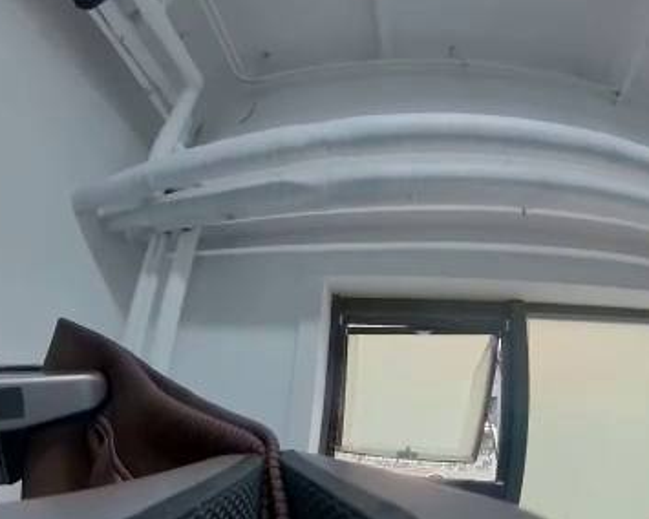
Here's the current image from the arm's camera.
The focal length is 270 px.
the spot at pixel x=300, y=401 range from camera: 38.8 in
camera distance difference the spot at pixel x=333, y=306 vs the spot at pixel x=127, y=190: 17.4 in
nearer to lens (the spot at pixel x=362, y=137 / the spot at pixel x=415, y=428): The spot at pixel x=362, y=137
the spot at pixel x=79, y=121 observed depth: 41.7 in
